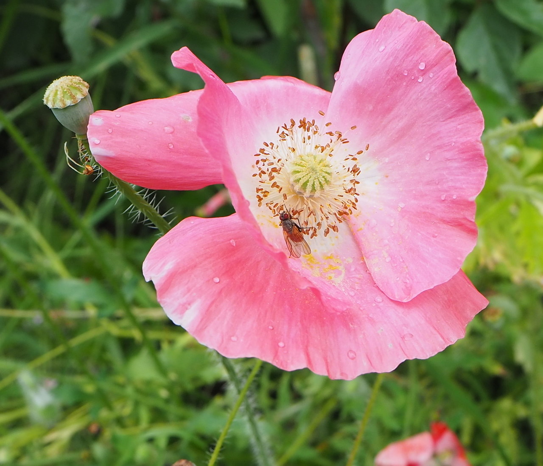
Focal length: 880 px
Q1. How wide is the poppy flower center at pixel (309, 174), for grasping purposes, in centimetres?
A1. About 2.6 centimetres

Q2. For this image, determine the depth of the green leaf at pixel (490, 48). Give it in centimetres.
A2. About 31.4 centimetres

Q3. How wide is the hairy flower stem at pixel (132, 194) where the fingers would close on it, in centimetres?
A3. About 0.2 centimetres

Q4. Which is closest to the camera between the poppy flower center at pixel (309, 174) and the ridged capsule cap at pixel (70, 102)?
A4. The ridged capsule cap

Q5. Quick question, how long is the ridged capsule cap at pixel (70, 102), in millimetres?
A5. About 12 millimetres

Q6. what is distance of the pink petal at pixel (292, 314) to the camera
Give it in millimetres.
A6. About 174 millimetres

